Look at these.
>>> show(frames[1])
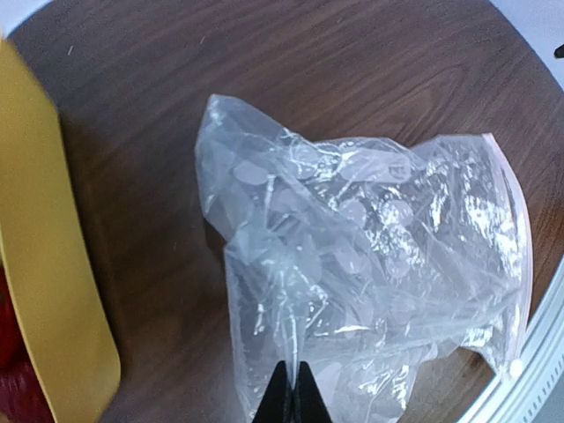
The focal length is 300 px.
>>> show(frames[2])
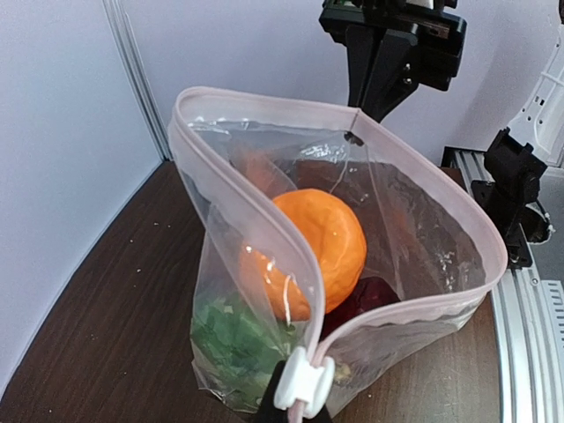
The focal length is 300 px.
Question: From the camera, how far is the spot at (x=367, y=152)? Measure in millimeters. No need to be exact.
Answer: 171mm

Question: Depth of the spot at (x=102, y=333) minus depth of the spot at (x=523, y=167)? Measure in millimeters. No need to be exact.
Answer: 70mm

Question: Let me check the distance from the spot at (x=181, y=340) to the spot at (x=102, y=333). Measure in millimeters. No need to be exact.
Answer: 143mm

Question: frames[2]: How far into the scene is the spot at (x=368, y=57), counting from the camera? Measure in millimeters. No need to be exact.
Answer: 163mm

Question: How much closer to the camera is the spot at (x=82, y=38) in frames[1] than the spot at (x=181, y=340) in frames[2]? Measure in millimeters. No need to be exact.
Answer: 120mm

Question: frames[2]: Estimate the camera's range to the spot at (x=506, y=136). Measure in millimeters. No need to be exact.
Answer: 320mm

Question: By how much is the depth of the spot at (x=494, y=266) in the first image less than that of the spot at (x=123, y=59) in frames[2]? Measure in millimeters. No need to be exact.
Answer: 329mm

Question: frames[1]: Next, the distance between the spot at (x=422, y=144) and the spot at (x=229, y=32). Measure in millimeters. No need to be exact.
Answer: 221mm

